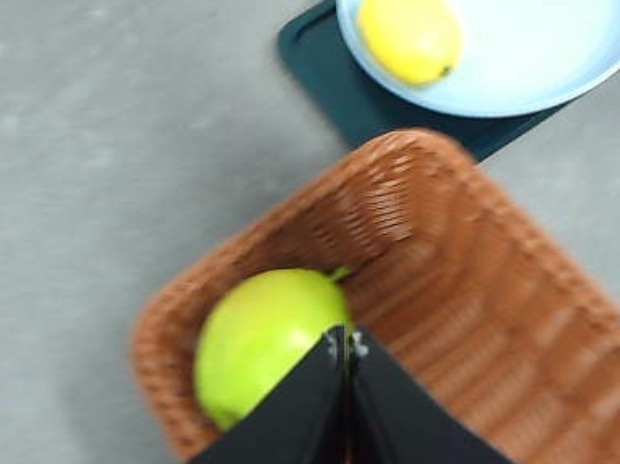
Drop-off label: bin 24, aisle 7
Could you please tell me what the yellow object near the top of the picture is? It looks like a lemon.
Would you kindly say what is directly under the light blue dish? A dark teal, flat tray-like object.
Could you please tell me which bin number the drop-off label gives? Bin 24.
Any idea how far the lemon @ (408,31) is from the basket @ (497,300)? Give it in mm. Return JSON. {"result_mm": 168}
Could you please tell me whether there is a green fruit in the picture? Yes, there is.
